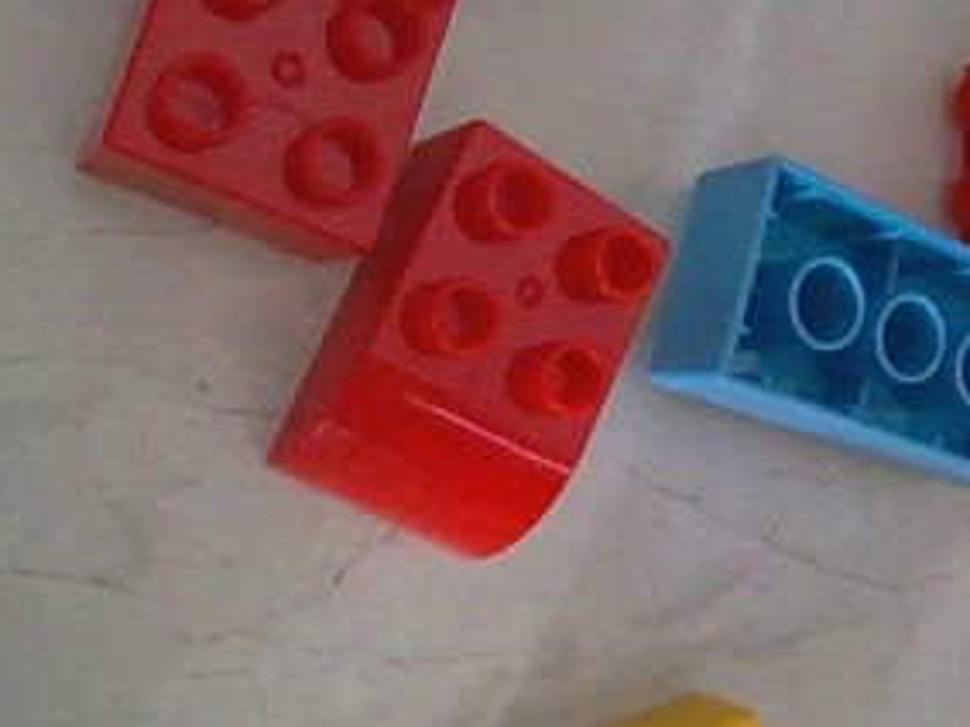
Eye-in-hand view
- Is the blue brick at (831, 320) positioned on the right or on the left of the red lego at (450, 399), as seen in the image?
[1] left
[2] right
- 2
- Does the red lego at (450, 399) measure wider than 2 cm?
[1] Yes
[2] No
- 1
